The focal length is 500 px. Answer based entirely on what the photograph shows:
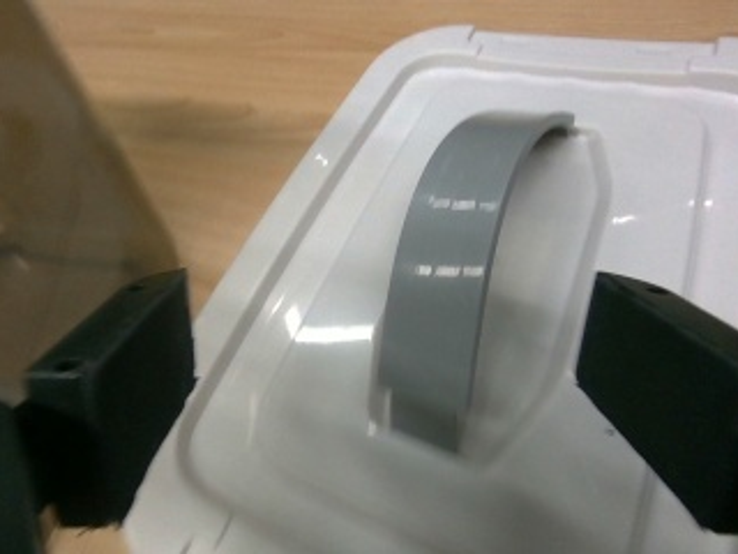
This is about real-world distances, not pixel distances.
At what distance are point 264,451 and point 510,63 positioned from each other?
0.191 m

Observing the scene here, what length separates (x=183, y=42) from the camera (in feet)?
0.962

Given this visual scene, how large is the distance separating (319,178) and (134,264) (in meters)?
0.083

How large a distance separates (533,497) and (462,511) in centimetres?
1.8

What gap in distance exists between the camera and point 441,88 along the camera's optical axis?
0.226 m

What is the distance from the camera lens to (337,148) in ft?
0.703

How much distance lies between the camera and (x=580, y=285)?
160 mm

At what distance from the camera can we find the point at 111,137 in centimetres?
25.2

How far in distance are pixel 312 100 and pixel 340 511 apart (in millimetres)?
182

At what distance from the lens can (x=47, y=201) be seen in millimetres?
229

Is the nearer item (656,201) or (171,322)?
(171,322)

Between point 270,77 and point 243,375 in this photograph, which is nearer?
point 243,375

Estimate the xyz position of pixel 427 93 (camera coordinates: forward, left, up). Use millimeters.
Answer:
(225, -26, 82)

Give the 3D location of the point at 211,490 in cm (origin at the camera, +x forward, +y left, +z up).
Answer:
(13.9, 4.5, -6.1)

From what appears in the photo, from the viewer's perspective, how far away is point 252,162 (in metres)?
0.221

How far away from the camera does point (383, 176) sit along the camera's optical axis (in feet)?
0.659

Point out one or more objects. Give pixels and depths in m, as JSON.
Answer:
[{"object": "white lid", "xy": [492, 382], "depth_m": 0.147}]

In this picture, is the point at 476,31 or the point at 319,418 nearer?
the point at 319,418
